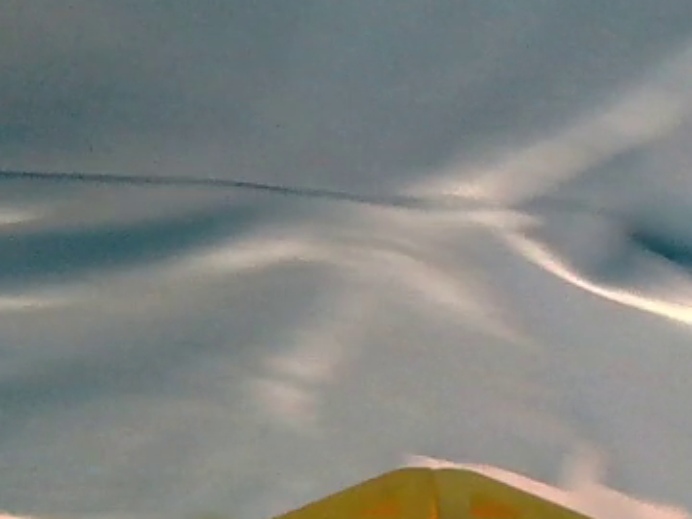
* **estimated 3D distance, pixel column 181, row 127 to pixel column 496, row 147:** 6.1 centimetres
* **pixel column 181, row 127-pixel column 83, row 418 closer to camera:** pixel column 181, row 127
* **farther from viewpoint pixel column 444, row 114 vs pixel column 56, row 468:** pixel column 56, row 468
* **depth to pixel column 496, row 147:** 14.9 centimetres
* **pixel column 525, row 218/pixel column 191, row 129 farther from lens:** pixel column 525, row 218
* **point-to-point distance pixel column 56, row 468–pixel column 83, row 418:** 1.5 centimetres
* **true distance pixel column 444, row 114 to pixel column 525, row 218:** 3.2 centimetres
